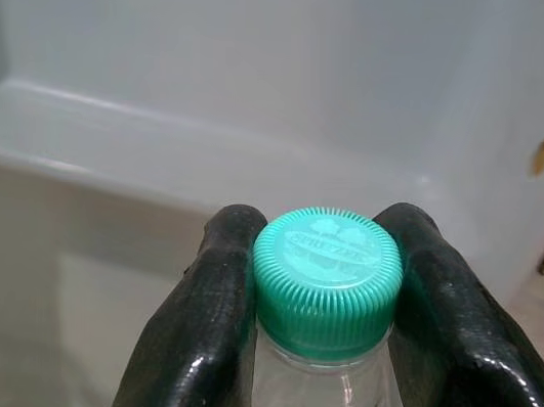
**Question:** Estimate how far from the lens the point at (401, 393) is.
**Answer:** 3.1 inches

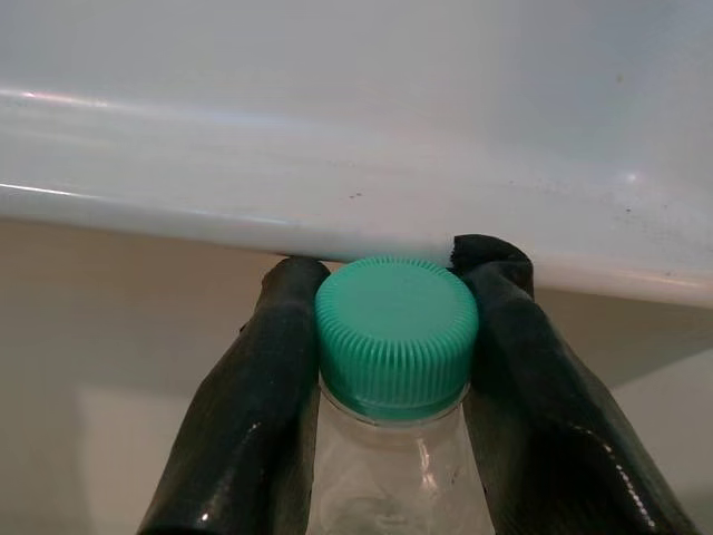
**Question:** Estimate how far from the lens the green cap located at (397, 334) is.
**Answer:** 2.9 inches

